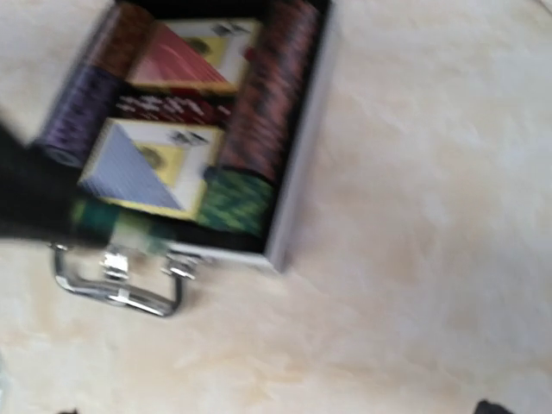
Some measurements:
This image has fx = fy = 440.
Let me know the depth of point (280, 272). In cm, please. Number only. 26.3
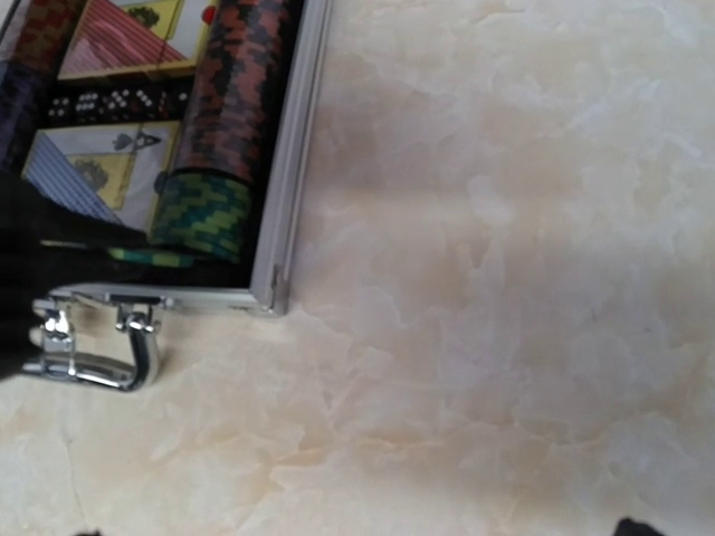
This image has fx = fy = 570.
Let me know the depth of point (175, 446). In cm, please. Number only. 23.2
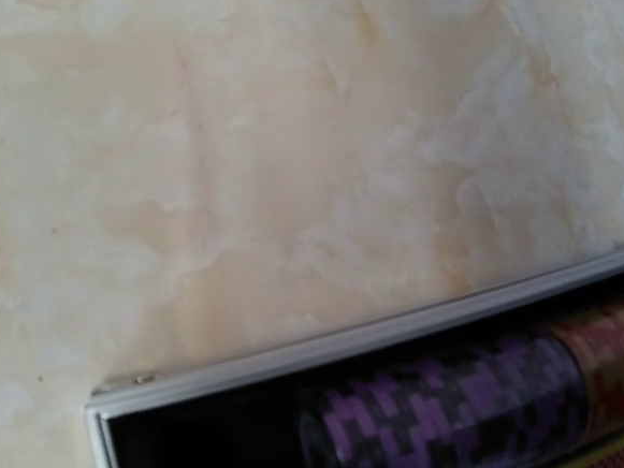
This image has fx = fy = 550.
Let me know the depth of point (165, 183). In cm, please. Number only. 15.2
